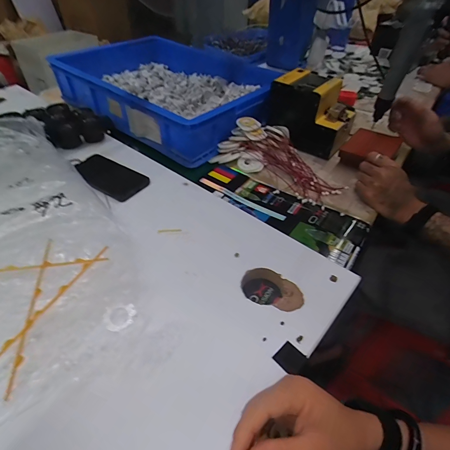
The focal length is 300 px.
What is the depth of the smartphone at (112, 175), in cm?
60.1
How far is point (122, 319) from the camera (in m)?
0.372
